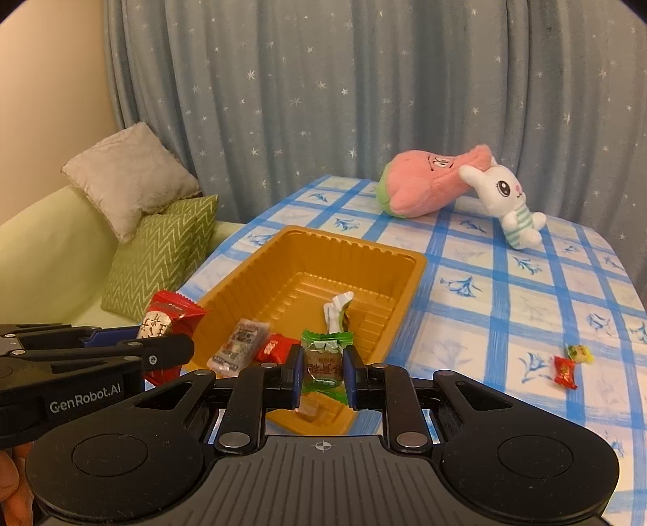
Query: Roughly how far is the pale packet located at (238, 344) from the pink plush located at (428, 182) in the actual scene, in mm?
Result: 424 mm
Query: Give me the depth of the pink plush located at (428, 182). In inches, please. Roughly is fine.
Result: 20 in.
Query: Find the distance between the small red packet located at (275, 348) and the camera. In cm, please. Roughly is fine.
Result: The small red packet located at (275, 348) sits about 31 cm away.
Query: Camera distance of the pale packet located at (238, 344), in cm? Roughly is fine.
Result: It's roughly 33 cm from the lens.
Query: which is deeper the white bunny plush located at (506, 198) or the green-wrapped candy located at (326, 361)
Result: The white bunny plush is the more distant one.
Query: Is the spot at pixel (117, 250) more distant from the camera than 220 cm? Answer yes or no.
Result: No
